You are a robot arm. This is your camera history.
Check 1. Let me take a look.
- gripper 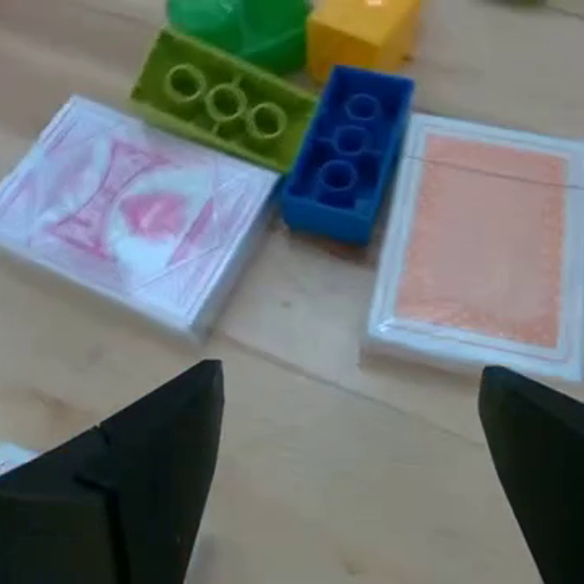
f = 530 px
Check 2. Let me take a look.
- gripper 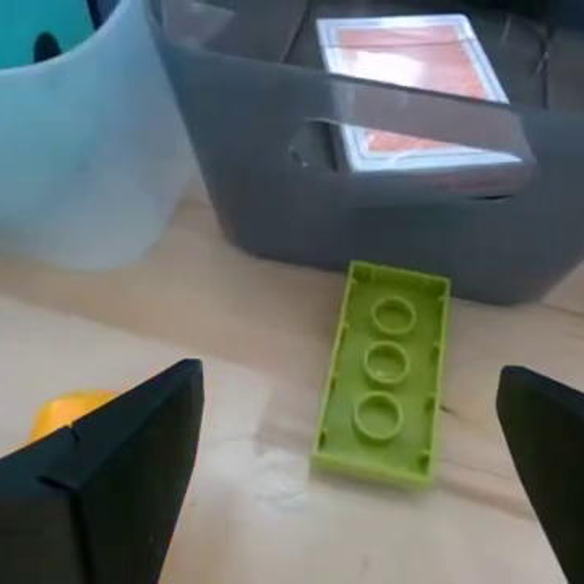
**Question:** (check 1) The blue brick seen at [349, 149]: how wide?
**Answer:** From the image, the width of the blue brick seen at [349, 149] is estimated at 0.034 metres.

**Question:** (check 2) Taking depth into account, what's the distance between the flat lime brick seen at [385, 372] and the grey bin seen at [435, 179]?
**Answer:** Going straight from the flat lime brick seen at [385, 372] to the grey bin seen at [435, 179] covers 0.057 metres.

